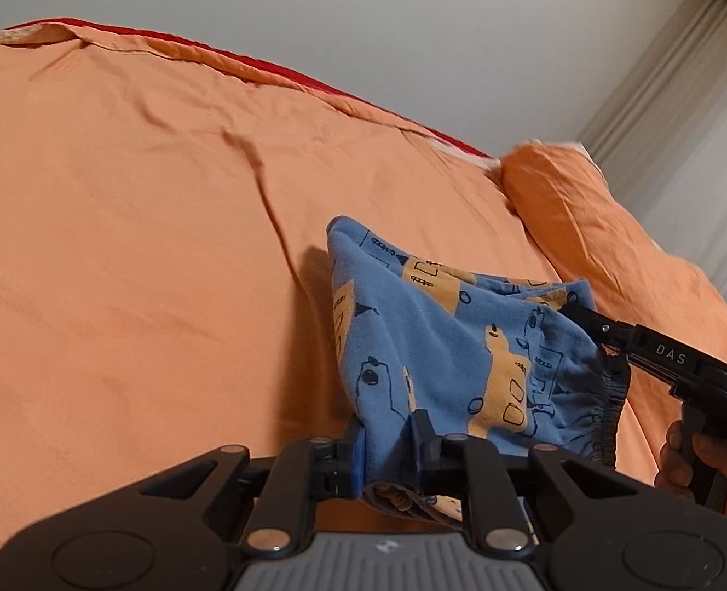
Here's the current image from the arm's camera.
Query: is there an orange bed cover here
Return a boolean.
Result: true
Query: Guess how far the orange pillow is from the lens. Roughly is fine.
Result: 55 cm
